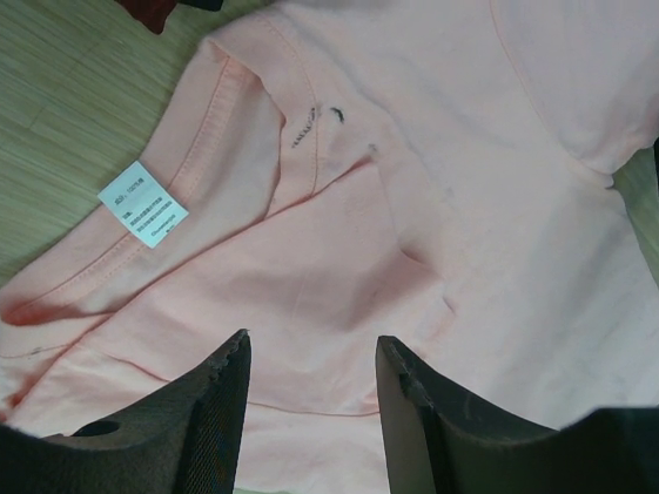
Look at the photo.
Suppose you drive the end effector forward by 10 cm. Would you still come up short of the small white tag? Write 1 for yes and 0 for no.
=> 0
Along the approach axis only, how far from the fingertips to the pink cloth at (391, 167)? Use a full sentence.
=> Projected onto the approach axis, the distance from the fingertips to the pink cloth comes to 14.5 cm.
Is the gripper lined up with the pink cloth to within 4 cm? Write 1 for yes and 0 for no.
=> 0
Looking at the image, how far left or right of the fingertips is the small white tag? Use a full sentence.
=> In the left-right direction, the small white tag is displaced from the claw by 8.4 cm left.
